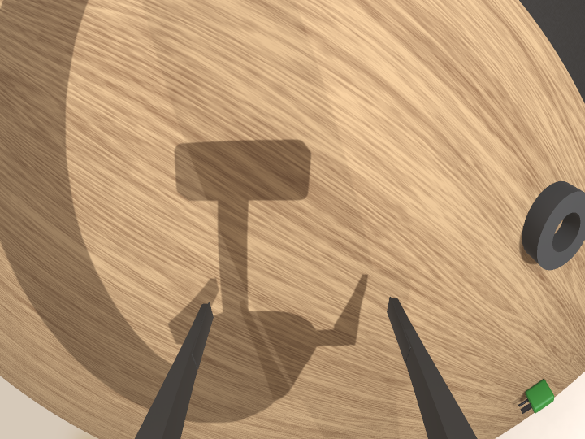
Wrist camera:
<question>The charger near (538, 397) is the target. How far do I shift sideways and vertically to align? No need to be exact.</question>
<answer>344 millimetres right; 239 millimetres down</answer>
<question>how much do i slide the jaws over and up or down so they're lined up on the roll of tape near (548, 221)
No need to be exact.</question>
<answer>162 millimetres right; 38 millimetres up</answer>
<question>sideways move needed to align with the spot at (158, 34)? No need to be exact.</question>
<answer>71 millimetres left</answer>
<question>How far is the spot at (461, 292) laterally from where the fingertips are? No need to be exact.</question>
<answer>120 millimetres right</answer>
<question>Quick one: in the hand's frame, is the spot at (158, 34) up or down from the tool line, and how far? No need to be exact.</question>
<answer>133 millimetres up</answer>
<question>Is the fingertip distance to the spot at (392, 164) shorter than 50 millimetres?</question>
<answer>no</answer>
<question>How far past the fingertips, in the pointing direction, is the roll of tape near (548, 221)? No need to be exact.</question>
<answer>roughly 19 millimetres</answer>
